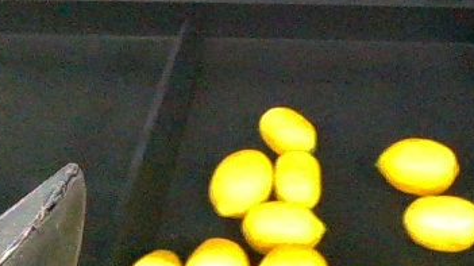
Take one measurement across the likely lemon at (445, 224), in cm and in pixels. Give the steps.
True size ≈ 5.9 cm
Opposite edges: (445, 196), (445, 251)
Apparent size = 251 - 196 = 55 px
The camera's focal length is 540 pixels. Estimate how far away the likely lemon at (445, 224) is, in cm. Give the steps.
Depth = focal length · true size / apparent size = 540 · 5.9 / 55 = 57.9 cm
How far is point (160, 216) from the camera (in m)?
0.63
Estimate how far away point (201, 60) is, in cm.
89.7
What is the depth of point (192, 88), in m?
0.83
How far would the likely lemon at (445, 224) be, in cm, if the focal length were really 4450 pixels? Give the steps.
Depth = focal length · true size / apparent size = 4450 · 5.9 / 55 = 477.4 cm
